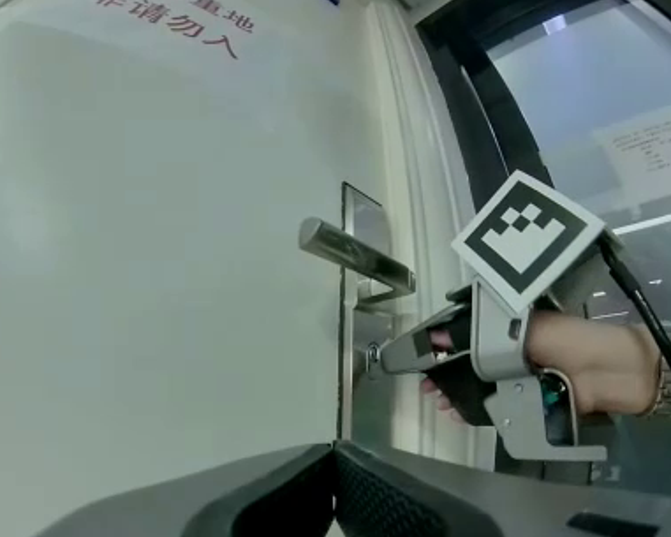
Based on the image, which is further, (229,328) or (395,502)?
(229,328)

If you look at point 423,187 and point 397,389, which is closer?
point 397,389

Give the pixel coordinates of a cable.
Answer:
[670, 361]

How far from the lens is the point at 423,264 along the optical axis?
325mm

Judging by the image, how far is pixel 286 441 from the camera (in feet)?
0.581

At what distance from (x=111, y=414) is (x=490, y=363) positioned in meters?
0.218

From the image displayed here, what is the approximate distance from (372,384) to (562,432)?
0.171 meters

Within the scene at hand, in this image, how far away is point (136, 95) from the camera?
173mm

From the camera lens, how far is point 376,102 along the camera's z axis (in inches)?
17.38

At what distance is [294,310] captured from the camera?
0.220m

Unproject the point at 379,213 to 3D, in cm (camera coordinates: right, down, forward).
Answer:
(5.5, -7.0, 33.7)

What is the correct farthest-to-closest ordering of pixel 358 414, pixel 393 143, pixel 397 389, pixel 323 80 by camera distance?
pixel 393 143 > pixel 323 80 > pixel 397 389 > pixel 358 414

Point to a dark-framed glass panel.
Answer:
(643,168)

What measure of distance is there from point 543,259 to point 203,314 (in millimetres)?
206

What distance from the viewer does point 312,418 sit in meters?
0.199

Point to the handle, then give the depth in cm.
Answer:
[353,259], 19.1 cm

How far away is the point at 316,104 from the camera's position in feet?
1.067

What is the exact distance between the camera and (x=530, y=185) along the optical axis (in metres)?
0.136

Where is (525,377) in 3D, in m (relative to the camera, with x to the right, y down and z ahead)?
(0.107, 0.057, 0.122)

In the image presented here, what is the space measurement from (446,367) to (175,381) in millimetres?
187
